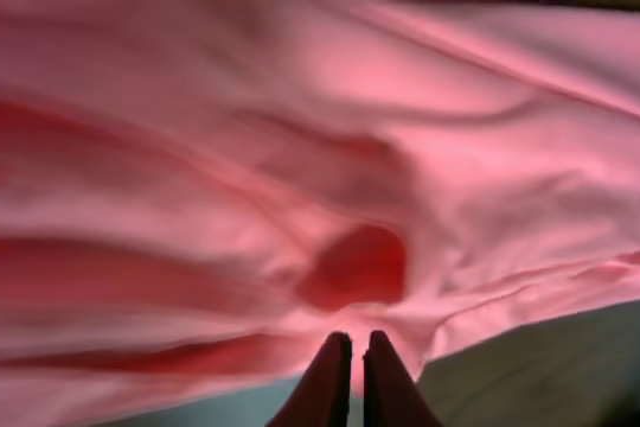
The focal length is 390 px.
**How much more must the gripper move forward for its fingers to be level with the pink cloth at 276,172, in m?**
0.073

**How do I reposition the tool tip sideways and up or down so it's aimed at the pink cloth at 276,172, in m?**
0.030 left / 0.020 up

